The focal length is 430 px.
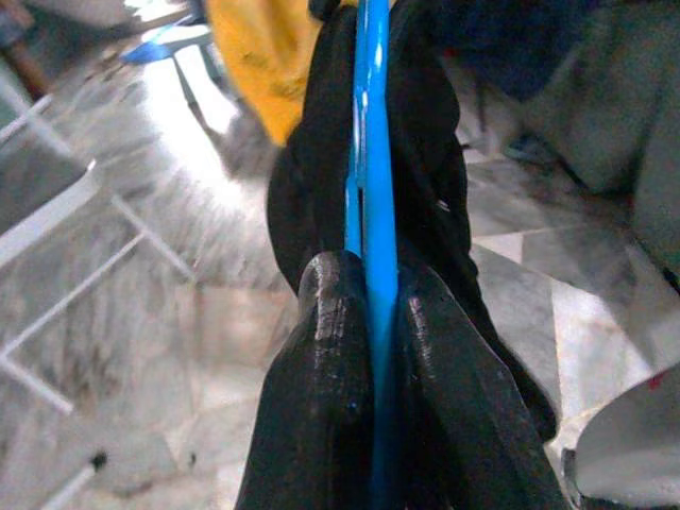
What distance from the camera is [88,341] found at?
109.0 centimetres

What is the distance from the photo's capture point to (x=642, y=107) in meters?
0.824

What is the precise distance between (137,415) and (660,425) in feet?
3.106

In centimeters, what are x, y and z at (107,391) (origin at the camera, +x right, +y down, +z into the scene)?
(-53.4, 31.0, 97.7)

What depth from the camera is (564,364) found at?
32.81 inches

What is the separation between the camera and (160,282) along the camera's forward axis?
119.4 centimetres

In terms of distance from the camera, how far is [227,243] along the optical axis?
126.4 cm

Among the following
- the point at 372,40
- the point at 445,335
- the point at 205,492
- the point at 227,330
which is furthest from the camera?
the point at 227,330

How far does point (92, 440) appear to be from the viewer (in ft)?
2.966

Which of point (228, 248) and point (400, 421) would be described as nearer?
point (400, 421)

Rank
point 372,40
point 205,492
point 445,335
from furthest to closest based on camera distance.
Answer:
point 205,492 → point 372,40 → point 445,335

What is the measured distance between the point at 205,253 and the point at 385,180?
122.7 centimetres

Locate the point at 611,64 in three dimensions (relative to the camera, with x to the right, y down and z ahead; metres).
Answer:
(0.532, -0.378, 0.837)

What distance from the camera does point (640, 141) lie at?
2.852 ft

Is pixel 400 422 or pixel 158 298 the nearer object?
pixel 400 422

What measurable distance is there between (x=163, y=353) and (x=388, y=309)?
3.503 ft

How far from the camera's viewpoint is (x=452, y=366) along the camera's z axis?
61mm

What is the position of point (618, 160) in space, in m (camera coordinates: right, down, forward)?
(0.614, -0.210, 0.941)

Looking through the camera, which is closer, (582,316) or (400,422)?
(400,422)

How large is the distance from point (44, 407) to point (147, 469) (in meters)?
0.332

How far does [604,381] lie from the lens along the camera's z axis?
0.802m

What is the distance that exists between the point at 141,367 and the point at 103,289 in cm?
33.5

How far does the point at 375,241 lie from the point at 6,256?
938 mm
